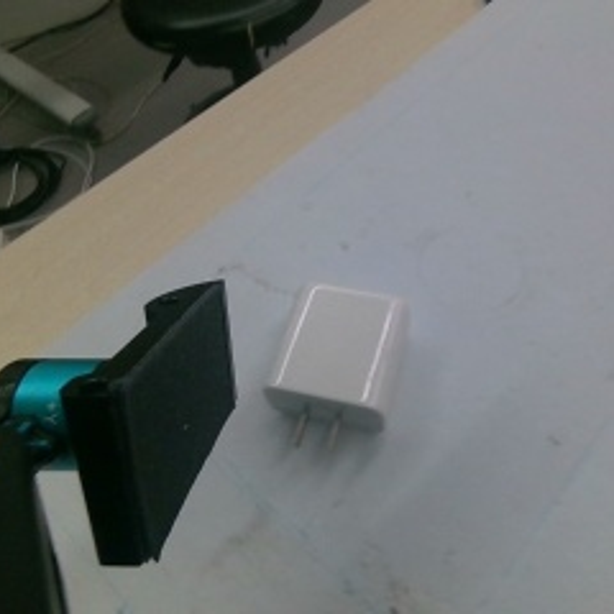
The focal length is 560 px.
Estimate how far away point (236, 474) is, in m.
0.213
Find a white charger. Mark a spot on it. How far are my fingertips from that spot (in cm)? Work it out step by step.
Where the fingertips would meet: at (436, 343), depth ≈ 11.4 cm
White charger: at (338, 364), depth ≈ 20.7 cm
Forward = object depth - fingertip depth = 20.7 - 11.4 = 9.3 cm
Right of the fingertips ≈ -2.8 cm
Down from the fingertips ≈ 1.4 cm
Total distance = √(forward² + right² + down²) = √(9.3² + (-2.8)² + 1.4²) = 9.8 cm
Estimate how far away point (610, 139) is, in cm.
30.7
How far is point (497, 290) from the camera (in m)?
0.256
